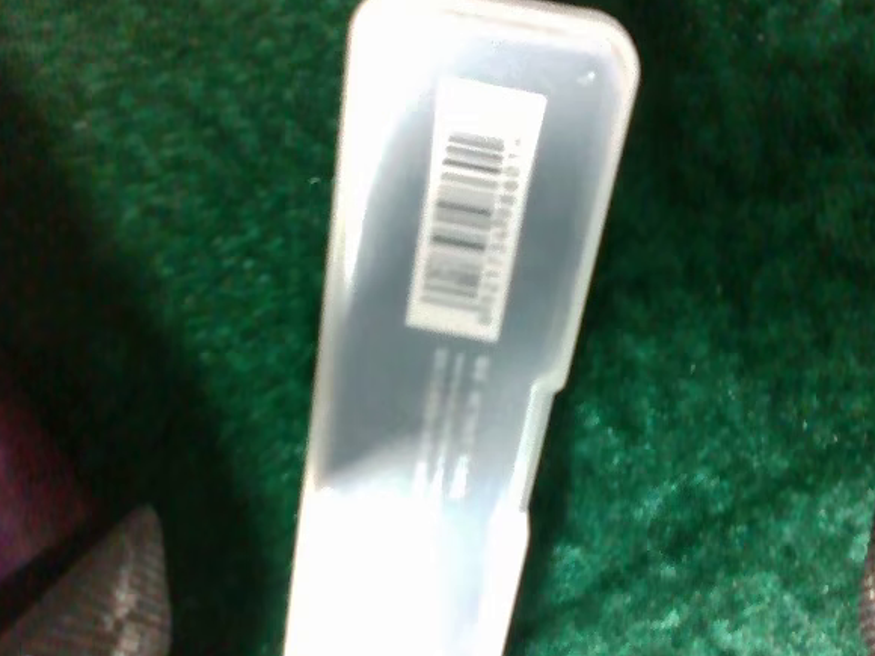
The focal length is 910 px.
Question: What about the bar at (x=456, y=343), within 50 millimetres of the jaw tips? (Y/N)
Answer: Y

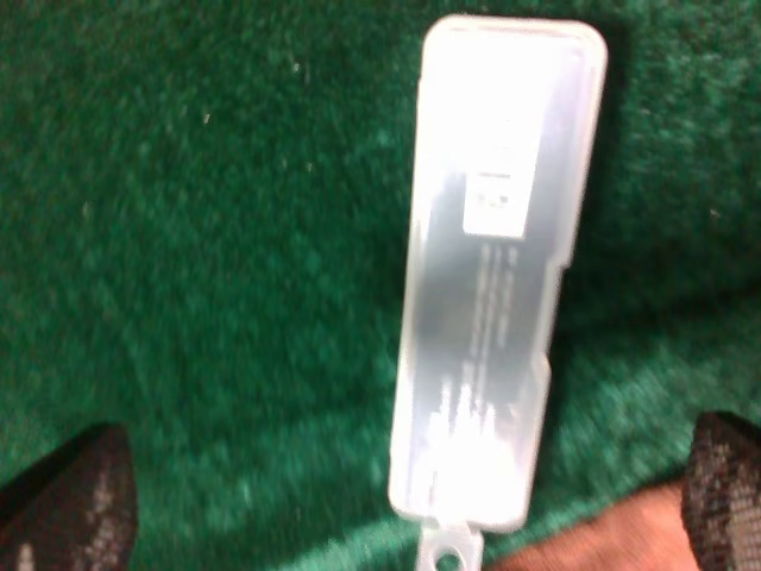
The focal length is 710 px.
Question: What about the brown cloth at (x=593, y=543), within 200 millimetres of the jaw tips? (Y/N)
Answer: Y

